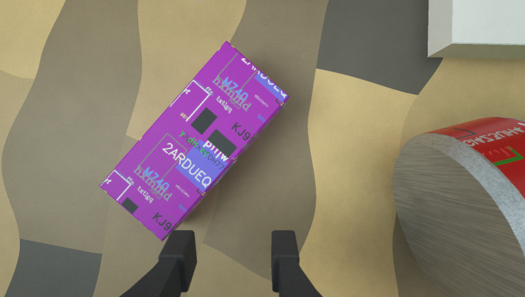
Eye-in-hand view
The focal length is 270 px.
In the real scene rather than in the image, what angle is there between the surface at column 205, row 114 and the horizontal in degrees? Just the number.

0

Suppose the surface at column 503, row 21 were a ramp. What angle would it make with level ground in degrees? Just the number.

0

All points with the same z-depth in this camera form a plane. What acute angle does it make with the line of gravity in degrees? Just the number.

90

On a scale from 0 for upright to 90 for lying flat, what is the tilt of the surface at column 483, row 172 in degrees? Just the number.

28

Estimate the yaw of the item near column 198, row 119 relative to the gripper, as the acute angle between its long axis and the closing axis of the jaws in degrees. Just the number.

49

